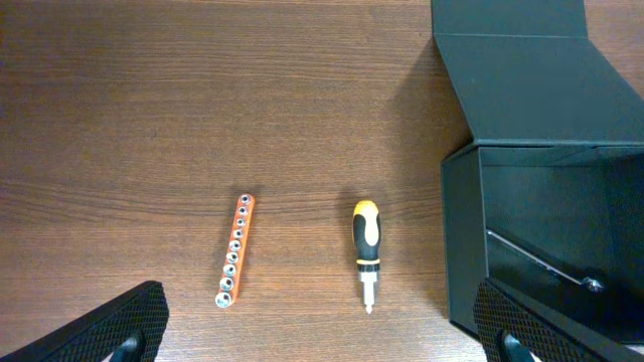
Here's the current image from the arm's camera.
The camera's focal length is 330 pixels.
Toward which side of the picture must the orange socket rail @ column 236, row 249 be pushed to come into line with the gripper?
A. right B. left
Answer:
A.
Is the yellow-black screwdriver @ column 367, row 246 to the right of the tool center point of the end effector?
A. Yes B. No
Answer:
A.
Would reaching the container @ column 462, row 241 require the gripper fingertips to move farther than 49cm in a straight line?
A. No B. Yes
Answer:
A.
